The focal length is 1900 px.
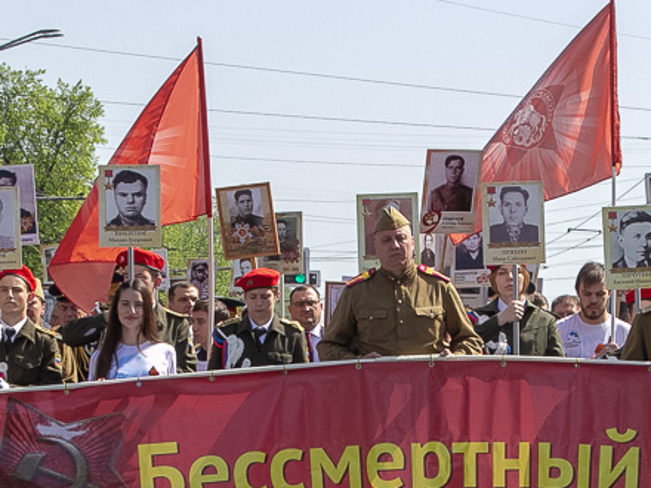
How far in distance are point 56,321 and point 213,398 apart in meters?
6.51

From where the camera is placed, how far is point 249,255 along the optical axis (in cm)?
1716

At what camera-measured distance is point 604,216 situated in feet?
56.3

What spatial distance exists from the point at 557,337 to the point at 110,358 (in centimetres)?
342

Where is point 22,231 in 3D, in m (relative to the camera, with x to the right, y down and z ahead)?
(-3.16, -0.13, 20.00)

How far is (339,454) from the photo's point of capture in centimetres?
1013

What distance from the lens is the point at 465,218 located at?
16.8 m

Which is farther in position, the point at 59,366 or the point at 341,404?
the point at 59,366

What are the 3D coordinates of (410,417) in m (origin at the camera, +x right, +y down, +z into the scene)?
(0.46, 0.93, 10.14)

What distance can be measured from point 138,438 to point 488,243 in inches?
243

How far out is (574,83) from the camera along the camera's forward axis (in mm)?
17096

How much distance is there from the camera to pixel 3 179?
19000mm

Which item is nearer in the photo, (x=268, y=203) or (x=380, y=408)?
(x=380, y=408)

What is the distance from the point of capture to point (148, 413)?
33.5 feet

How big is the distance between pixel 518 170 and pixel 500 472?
7.40 m

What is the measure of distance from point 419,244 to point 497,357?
1133cm

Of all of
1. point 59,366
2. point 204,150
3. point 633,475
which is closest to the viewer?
point 633,475

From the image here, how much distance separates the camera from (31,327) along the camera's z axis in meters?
12.5

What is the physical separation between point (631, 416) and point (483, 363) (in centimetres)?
84

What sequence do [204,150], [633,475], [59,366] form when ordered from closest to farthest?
[633,475] < [59,366] < [204,150]

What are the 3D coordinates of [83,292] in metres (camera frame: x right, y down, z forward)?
(-2.54, 0.51, 20.04)

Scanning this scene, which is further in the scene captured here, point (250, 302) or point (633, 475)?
point (250, 302)

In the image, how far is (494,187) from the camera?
16189 millimetres
